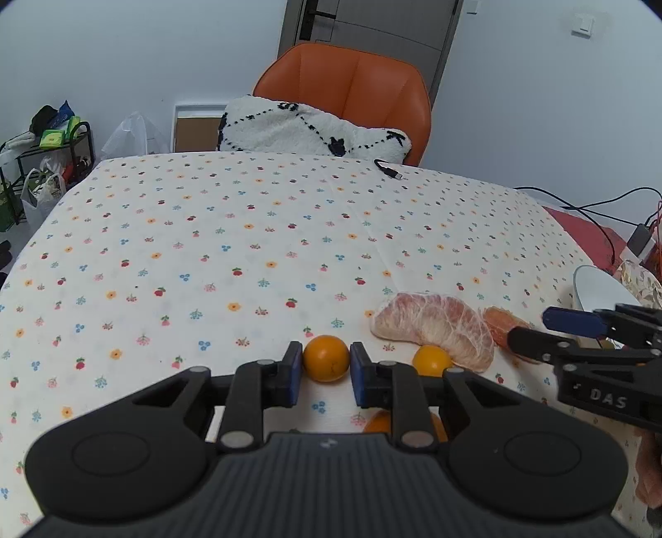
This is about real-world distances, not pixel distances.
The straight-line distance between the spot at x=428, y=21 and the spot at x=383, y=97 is 39.8 inches.
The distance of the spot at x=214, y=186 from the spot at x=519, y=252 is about 13.8 inches.
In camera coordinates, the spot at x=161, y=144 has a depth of 47.9 inches.
